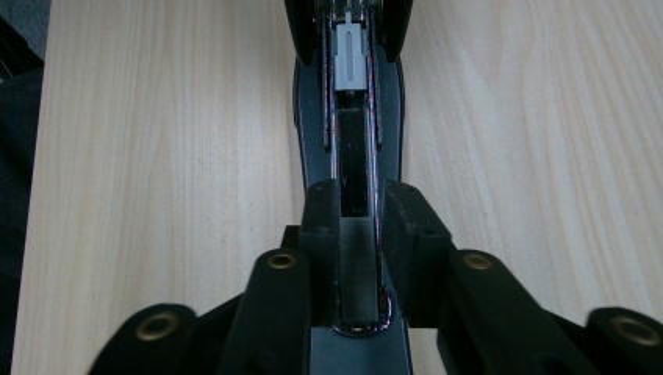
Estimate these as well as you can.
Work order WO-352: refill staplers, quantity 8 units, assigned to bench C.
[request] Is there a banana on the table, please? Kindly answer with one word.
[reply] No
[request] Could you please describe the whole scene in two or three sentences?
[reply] A black stapler lies opened on a pale wood-grain tabletop, with its long metal channel and a grey sliding piece inside it visible. The black jaws of a gripper reach in from the bottom of the view, one on each side of the stapler. Some dark fabric and a bit of grey floor can be seen at the left edge.
[request] In three-dimensional space, how far apart are the open staple channel @ (352, 180) and the grey pusher block @ (349, 60)?
[reply] 5.0 cm
[request] Which is closer to the camera if you compare pixel (141, 169) and the open staple channel @ (352, 180)?
[reply] the open staple channel @ (352, 180)
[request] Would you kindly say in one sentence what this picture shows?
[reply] The picture shows a black gripper positioned around an open black stapler on a light wooden surface.
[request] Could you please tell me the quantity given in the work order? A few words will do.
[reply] 8 units
